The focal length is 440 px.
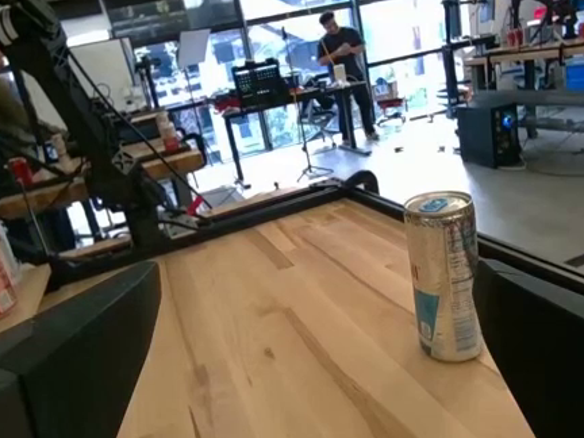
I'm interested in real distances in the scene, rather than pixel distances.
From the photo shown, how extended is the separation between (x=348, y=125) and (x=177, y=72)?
1635 millimetres

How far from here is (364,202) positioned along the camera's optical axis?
78.7 cm

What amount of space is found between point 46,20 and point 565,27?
133.00 inches

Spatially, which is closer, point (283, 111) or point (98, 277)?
point (98, 277)

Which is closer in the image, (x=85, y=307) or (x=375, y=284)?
(x=85, y=307)

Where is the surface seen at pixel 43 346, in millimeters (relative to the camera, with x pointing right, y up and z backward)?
(-37, -19, -65)

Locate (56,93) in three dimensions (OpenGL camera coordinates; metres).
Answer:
(-0.323, 0.171, -0.591)

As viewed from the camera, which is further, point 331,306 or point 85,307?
point 331,306

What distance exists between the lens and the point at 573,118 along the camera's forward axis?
11.961 feet

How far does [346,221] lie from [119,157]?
37.3 centimetres

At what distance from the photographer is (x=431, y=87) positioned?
4604 millimetres

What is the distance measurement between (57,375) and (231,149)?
387.3cm

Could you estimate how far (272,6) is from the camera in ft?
13.778

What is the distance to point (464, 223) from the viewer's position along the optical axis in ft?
1.075

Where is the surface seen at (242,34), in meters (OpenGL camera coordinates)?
(-0.474, 1.773, -4.183)

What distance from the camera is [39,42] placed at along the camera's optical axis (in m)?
0.545

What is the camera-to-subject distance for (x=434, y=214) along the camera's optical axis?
12.79 inches

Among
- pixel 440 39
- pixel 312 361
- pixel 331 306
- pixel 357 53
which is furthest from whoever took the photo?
pixel 440 39

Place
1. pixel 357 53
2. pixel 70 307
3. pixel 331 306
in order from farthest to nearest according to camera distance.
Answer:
pixel 357 53 > pixel 331 306 > pixel 70 307

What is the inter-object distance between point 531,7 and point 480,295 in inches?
157.38

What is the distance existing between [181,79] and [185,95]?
146 mm

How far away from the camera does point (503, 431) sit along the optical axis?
11.73 inches

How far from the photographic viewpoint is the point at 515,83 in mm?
3681
